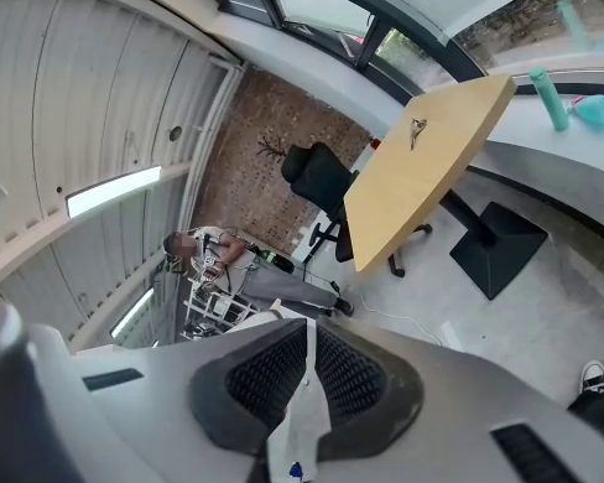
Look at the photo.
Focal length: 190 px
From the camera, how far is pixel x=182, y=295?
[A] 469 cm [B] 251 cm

[A]

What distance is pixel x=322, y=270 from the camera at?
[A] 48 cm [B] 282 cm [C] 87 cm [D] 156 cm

[B]

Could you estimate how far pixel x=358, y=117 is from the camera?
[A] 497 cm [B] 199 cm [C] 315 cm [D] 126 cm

[B]

